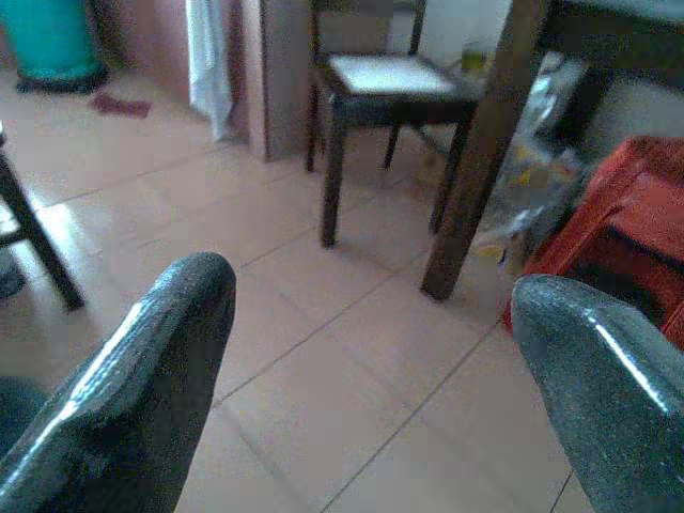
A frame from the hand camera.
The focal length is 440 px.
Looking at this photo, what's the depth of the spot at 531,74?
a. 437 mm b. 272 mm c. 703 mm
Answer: c
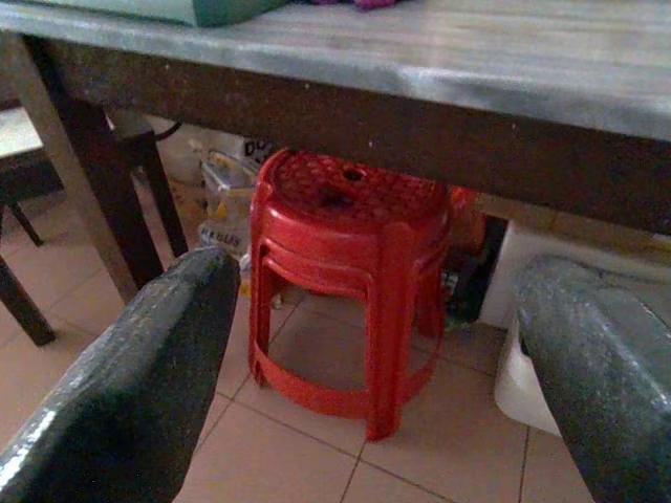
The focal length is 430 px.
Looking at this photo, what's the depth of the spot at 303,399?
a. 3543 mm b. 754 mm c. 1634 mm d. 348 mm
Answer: b
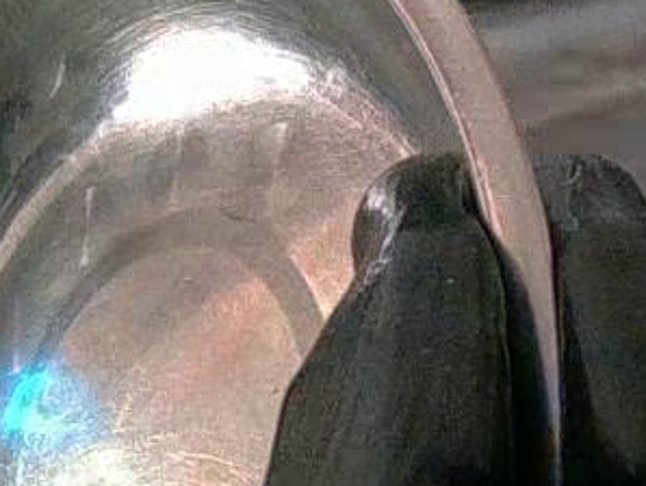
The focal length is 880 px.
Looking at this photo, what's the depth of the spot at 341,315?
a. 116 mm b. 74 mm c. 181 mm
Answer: b
